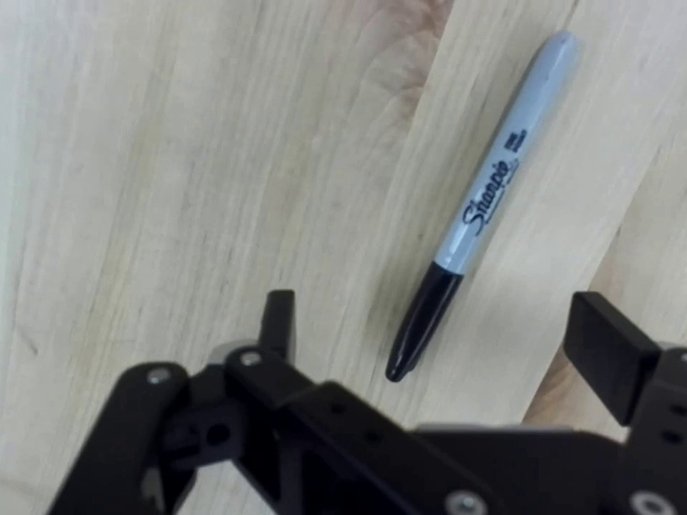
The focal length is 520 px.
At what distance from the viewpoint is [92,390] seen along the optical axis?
0.731 ft

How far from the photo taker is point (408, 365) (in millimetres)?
205

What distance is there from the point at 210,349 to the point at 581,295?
0.141 metres

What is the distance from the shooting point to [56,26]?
18.0 cm

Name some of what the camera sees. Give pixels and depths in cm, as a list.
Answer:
- marker [482,203]: 18.3 cm

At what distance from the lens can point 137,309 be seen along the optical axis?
0.211 metres

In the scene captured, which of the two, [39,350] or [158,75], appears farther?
[39,350]

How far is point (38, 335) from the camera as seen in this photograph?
0.708 feet

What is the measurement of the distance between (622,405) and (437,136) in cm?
10.4

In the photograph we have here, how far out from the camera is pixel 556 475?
0.086 m

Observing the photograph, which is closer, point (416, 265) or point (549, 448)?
point (549, 448)

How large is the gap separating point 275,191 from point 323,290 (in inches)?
1.70

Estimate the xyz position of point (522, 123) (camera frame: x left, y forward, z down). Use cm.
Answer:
(-5.9, 17.5, -4.4)

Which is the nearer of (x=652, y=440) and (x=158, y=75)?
(x=652, y=440)

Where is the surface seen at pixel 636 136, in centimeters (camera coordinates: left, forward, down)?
(-10.3, 18.6, -4.2)

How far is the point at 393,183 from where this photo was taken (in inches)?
7.60

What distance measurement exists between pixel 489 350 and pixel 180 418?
0.141 meters

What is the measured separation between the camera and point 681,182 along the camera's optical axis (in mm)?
190
